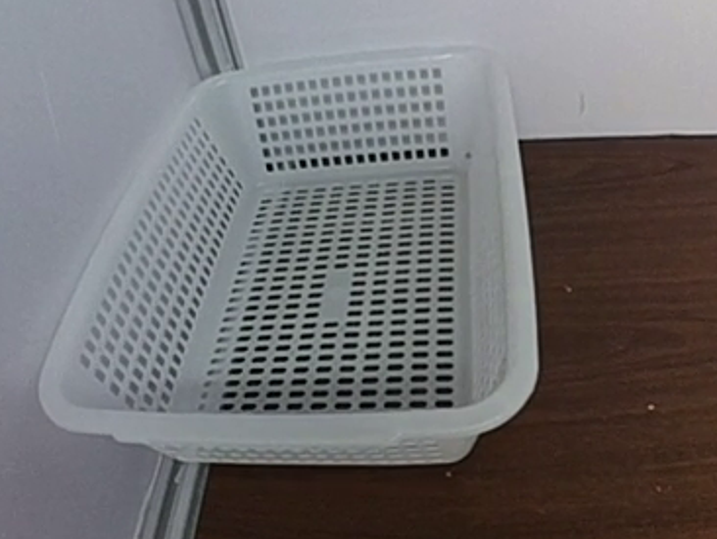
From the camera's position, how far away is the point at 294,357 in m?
0.45

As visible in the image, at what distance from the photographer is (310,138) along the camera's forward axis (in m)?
0.56

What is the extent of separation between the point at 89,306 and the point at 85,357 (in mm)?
32

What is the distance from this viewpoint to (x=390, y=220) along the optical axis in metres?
0.53

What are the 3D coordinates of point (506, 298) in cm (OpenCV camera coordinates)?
(7.3, 1.5, 31.8)

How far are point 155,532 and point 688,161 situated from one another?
20.20 inches

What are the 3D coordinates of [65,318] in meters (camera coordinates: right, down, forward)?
(-0.175, 0.029, 0.367)

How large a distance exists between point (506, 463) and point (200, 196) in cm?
31.0

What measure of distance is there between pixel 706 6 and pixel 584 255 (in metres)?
0.24

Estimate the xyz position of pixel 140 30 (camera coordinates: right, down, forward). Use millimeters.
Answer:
(-168, -176, 458)

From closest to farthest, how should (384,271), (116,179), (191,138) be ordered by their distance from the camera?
(116,179) < (384,271) < (191,138)

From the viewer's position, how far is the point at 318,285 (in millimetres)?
490

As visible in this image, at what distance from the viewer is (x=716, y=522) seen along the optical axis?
12.06 inches

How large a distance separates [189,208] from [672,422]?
0.37 meters

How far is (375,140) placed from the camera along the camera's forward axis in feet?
1.82

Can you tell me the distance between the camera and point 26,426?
332 millimetres

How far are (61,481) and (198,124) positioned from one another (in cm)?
30.3

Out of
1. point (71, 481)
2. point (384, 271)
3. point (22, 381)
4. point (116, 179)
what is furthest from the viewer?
point (384, 271)

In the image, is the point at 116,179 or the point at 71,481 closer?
the point at 71,481

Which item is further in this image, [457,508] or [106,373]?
[106,373]

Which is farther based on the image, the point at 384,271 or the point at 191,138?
the point at 191,138

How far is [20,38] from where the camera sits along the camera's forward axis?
1.080 ft

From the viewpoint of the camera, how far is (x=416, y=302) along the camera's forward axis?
45.6 cm
